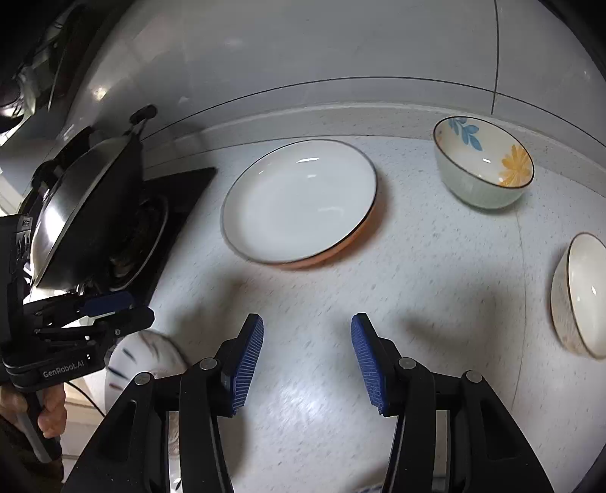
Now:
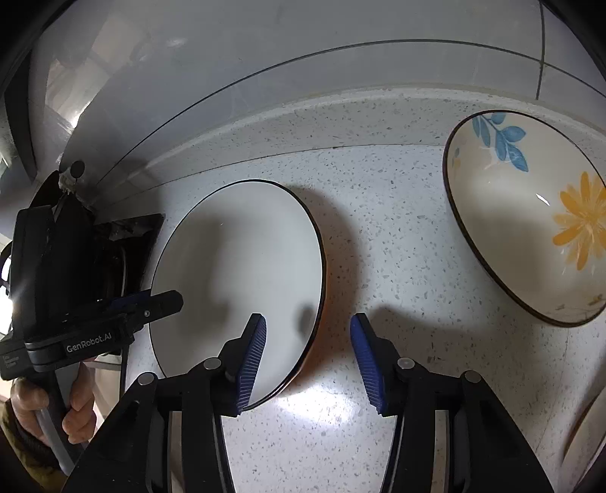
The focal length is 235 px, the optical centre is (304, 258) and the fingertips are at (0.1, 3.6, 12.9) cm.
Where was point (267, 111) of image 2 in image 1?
[329, 104]
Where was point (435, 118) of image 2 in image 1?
[430, 123]
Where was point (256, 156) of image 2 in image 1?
[310, 134]
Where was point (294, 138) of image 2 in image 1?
[342, 125]
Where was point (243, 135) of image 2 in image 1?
[307, 117]
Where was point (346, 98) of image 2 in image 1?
[381, 105]
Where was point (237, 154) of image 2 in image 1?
[295, 130]
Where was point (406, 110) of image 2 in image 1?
[414, 117]
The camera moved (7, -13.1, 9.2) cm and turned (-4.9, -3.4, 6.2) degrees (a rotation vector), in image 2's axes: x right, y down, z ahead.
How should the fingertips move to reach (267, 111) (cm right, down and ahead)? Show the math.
In image 1: (329, 104)
Lens distortion: too large to triangulate
Estimated depth ≈ 20.2 cm
Right of the camera ≈ -3.8 cm
Down from the camera ≈ -14.9 cm
Offset = (right, down, depth) − fingertips = (-3.8, -14.9, 20.2) − (0.1, 3.6, 12.9) = (-3.9, -18.5, 7.3) cm
If I closed now, would that point be between the fingertips? no
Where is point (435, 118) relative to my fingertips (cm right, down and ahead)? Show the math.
In image 1: (430, 123)
Lens distortion: too large to triangulate
Estimated depth ≈ 15.9 cm
Right of the camera ≈ 11.7 cm
Down from the camera ≈ -12.6 cm
Offset = (right, down, depth) − fingertips = (11.7, -12.6, 15.9) − (0.1, 3.6, 12.9) = (11.6, -16.2, 3.0) cm
If I closed now, would that point be between the fingertips? no
